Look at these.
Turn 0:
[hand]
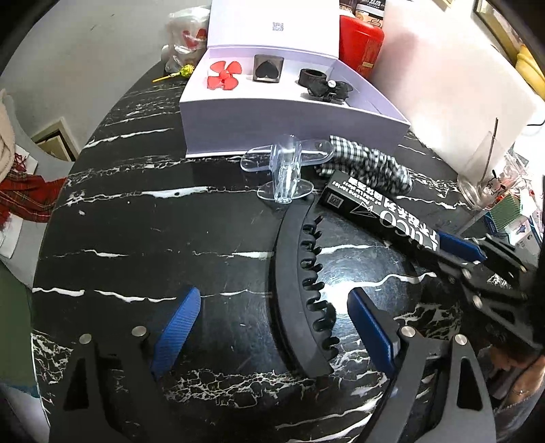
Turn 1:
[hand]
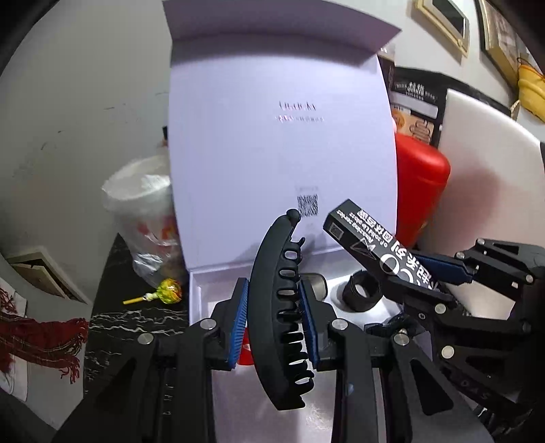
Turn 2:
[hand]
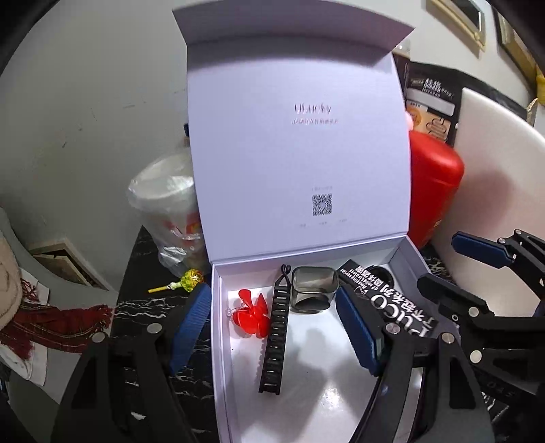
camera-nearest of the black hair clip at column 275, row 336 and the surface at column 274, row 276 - The black hair clip at column 275, row 336.
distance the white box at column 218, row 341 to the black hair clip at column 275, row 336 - 5.2 cm.
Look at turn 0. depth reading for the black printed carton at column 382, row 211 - 14.7 cm.
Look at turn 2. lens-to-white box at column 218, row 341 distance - 15.6 cm.
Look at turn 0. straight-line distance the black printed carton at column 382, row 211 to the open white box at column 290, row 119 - 10.6 cm.
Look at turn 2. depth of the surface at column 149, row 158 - 34.3 cm.
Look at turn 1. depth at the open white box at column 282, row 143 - 16.4 cm.
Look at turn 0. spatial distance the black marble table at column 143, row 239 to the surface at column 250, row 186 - 9.4 cm.
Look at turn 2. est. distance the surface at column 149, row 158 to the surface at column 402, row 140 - 41.8 cm.
